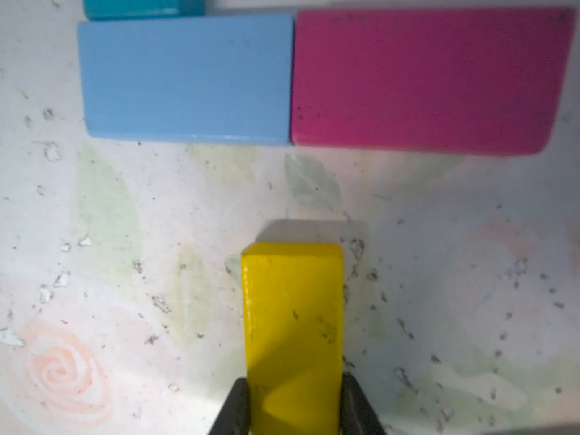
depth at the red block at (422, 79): 0.06 m
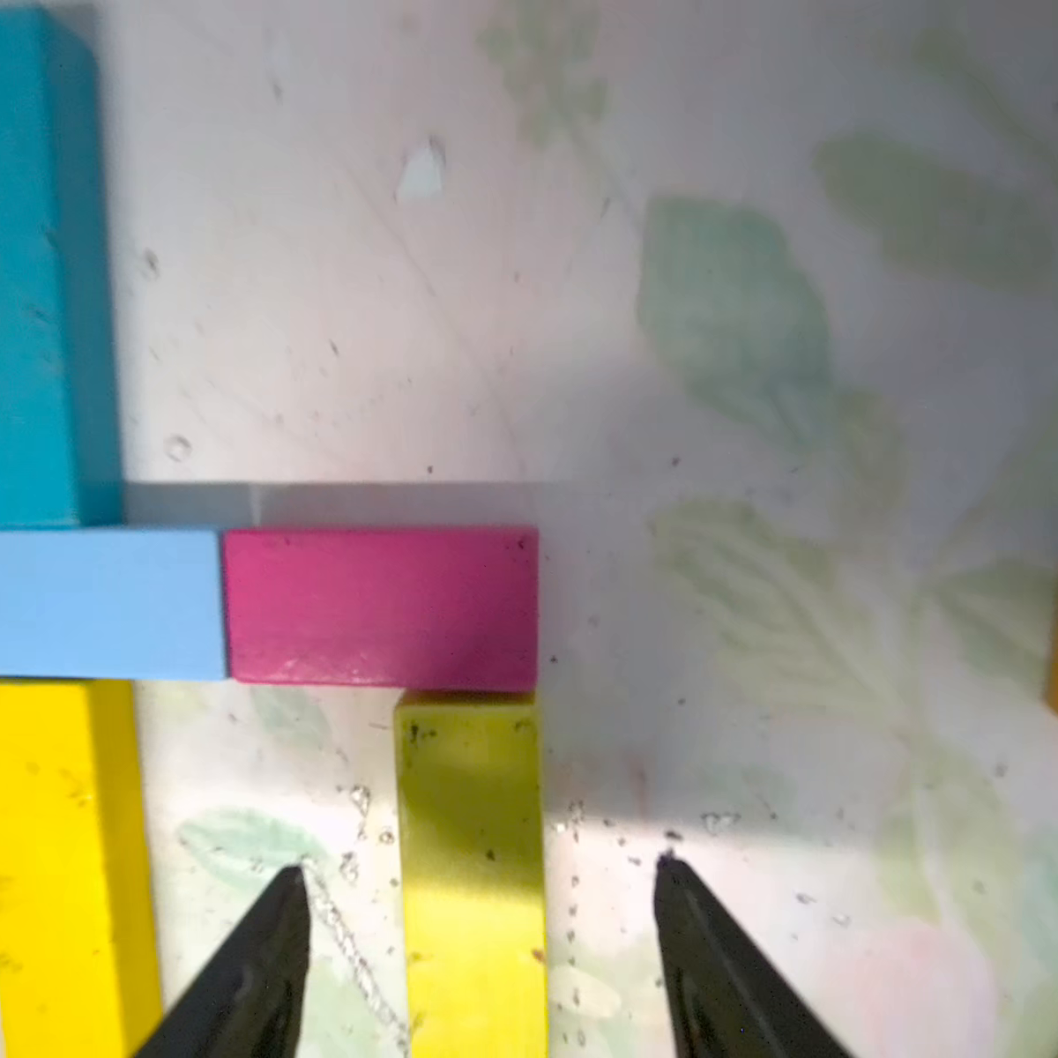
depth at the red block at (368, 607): 0.11 m
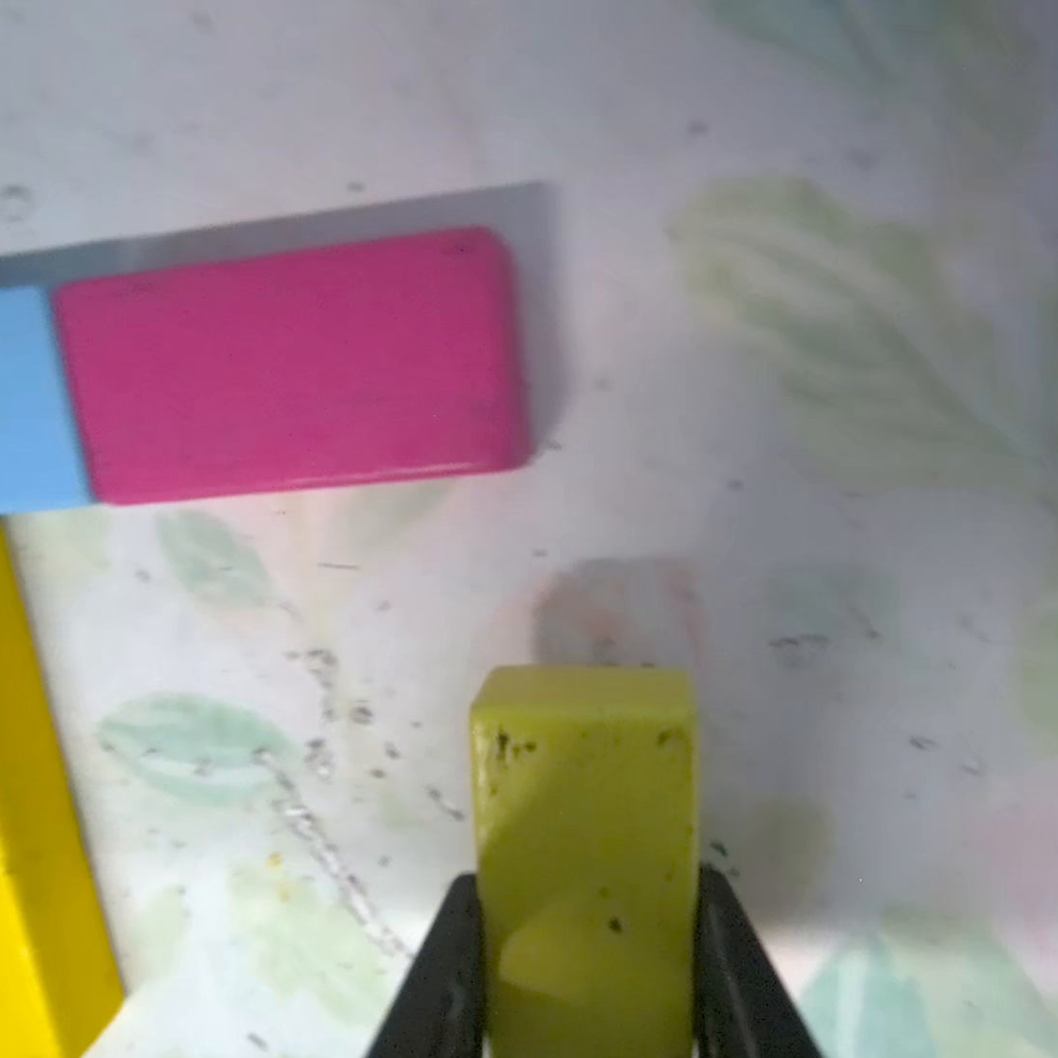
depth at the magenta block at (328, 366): 0.08 m
